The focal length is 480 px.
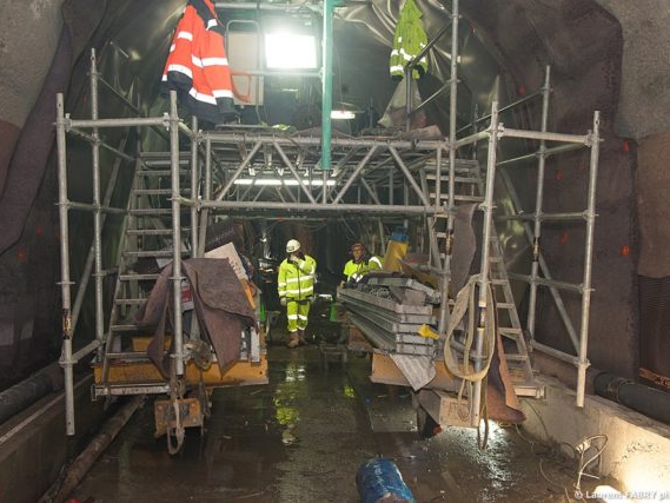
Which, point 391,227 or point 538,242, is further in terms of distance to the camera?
point 391,227

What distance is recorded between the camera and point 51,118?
16.6ft

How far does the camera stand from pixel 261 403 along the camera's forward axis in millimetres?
7340

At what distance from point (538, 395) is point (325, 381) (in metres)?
4.06

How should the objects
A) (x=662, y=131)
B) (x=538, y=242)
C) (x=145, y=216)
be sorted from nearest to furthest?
(x=662, y=131) < (x=538, y=242) < (x=145, y=216)

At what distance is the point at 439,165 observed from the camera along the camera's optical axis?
19.9 feet

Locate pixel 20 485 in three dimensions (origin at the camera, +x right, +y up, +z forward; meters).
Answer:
(-2.69, -2.01, 4.21)

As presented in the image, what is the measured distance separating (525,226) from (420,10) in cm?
405

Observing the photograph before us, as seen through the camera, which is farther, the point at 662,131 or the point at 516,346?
the point at 516,346

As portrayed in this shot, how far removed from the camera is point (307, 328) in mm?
12598

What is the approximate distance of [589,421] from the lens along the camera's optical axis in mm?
5187

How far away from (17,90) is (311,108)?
5.01 m

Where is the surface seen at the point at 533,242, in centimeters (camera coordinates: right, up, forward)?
(253, 12, 608)

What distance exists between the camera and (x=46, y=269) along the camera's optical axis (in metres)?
5.64

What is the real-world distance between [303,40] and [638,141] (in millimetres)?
4034

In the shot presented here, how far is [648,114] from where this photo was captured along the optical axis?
4.98 metres

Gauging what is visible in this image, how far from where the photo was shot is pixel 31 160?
5.00 metres

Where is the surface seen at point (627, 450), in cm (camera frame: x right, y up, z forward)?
(287, -195, 468)

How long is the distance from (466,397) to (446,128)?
6.02m

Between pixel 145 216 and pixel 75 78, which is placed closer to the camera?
pixel 75 78

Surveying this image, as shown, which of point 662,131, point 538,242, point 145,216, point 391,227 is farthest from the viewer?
point 391,227

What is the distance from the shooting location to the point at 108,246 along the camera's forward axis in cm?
704

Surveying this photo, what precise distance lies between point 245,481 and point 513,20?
6454 mm
